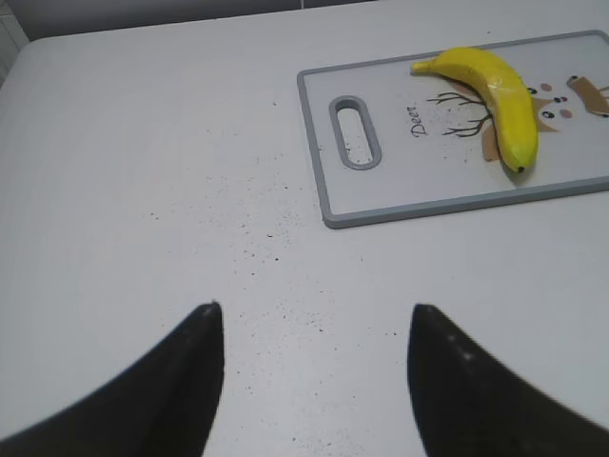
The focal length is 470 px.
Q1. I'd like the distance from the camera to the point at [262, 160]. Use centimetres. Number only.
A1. 46.4

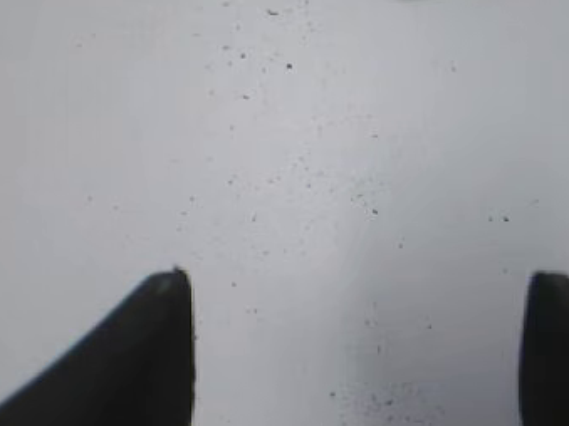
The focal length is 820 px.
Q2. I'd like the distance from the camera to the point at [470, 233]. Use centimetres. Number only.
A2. 34.4

